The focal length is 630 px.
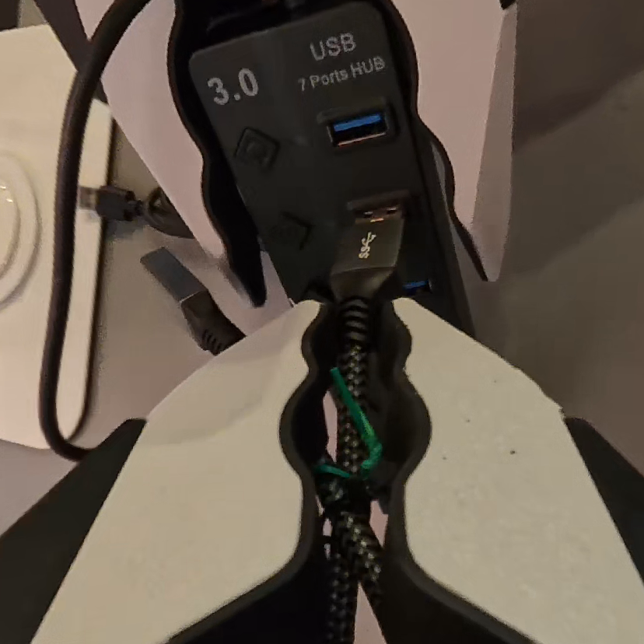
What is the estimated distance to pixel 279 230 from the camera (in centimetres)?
15.9

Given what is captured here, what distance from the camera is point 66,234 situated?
0.481 ft

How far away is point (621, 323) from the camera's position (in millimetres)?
218

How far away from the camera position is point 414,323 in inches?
4.54

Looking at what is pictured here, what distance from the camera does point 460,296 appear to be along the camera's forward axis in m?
0.167

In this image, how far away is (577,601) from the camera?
0.210ft

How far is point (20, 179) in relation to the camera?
1.163 feet

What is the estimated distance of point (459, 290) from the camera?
167 millimetres

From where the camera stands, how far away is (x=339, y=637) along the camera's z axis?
10.5 cm
